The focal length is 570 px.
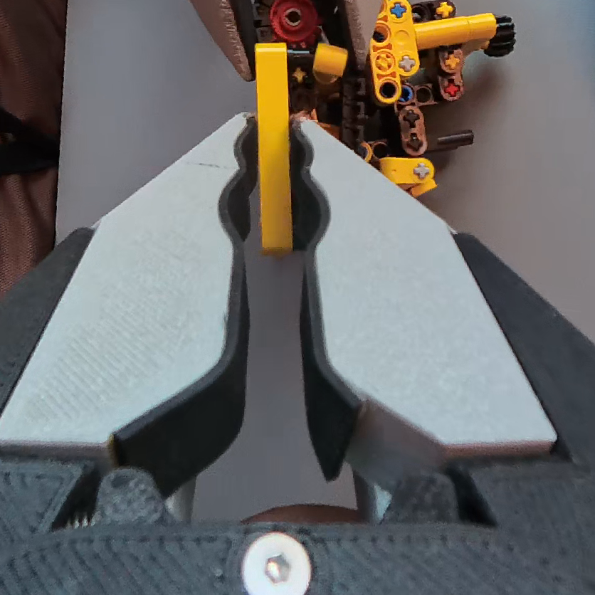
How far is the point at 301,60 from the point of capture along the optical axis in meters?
0.14

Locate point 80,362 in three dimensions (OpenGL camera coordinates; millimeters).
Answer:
(-28, -7, -75)

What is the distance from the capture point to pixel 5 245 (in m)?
0.28

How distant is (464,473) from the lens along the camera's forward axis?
68 millimetres

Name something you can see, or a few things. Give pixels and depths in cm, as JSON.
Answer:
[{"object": "flat yellow plastic beam", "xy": [272, 144], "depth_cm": 13.9}]

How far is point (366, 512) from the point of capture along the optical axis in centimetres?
20.5

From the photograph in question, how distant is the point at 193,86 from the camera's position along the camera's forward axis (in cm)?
25.6

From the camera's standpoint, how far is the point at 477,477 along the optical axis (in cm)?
6.8

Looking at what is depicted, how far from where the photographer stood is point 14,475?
0.07 meters

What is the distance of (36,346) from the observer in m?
0.08

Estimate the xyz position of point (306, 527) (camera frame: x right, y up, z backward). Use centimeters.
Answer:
(0.0, -2.0, -5.9)
